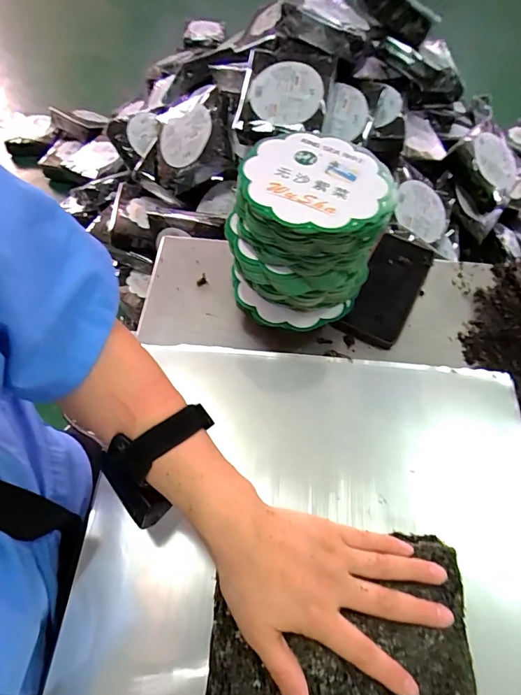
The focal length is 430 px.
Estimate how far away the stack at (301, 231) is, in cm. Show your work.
Opposite edges: (307, 132), (307, 331)
Physical size ~ 20.6 cm
Size in pixels = 331 - 132 = 199 px
Depth = focal length * physical size / size in pixels = 430 * 20.6 / 199 = 44.5 cm
